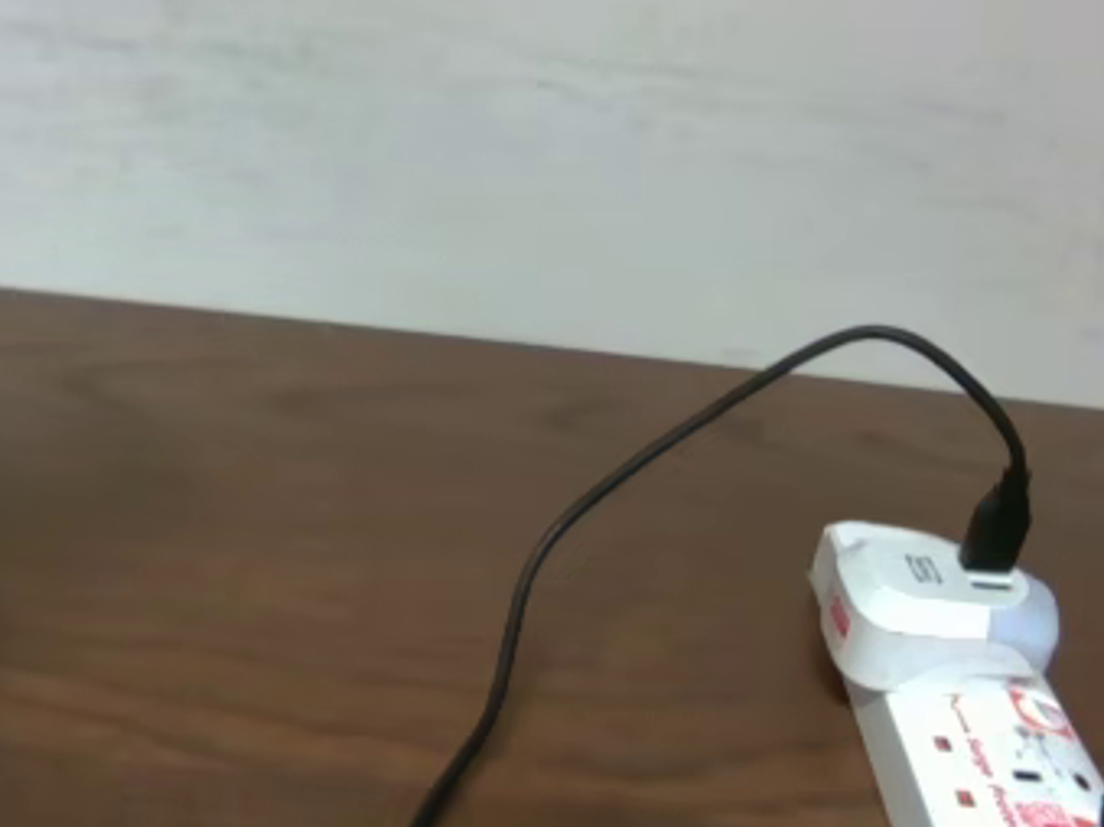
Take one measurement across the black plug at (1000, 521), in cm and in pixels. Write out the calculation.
Physical span ≈ 4.0 cm
Endpoints: (981, 572), (1021, 466)
Span in pixels = √((1021 - 981)² + (572 - 466)²) = 113 px
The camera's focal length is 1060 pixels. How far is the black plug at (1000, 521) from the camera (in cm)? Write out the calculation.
Distance = focal length × physical span / span in pixels = 1060 × 4.0 / 113 = 37.5 cm
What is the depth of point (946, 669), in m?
0.343
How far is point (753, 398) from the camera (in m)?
0.578
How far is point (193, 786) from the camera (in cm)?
30.9
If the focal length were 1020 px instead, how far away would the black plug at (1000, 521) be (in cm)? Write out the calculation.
Distance = focal length × physical span / span in pixels = 1020 × 4.0 / 113 = 36.1 cm
